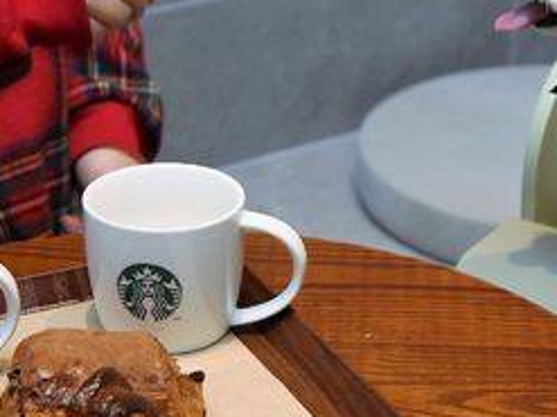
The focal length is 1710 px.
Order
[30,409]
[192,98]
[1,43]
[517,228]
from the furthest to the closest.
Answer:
1. [192,98]
2. [517,228]
3. [1,43]
4. [30,409]

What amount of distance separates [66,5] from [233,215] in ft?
0.58

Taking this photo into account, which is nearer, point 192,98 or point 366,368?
point 366,368

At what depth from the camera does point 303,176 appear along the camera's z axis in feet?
6.35

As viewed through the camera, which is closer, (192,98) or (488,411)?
(488,411)

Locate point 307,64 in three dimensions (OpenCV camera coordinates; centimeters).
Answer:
(3, -17, 197)

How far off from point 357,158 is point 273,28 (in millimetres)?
174

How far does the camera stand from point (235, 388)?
84 cm

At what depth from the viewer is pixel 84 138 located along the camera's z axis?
3.98 feet

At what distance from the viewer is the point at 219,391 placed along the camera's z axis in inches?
32.9

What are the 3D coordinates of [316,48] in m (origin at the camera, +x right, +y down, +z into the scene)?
(0.04, -0.18, 1.97)

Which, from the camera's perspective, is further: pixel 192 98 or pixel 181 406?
pixel 192 98

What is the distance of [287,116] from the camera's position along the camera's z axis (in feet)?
6.52

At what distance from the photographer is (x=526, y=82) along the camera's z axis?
205 centimetres

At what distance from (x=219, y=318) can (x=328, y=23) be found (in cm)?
112

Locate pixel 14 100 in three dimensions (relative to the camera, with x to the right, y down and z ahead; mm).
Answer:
(-173, -72, 1144)

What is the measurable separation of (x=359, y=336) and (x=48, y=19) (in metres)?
0.25

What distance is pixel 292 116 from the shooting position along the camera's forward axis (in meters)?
1.99

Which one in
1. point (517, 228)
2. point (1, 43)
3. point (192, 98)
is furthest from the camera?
point (192, 98)

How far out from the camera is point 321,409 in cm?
81

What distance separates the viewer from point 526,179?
1.19m

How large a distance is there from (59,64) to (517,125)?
86 centimetres

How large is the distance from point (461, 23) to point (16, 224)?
1.05 m
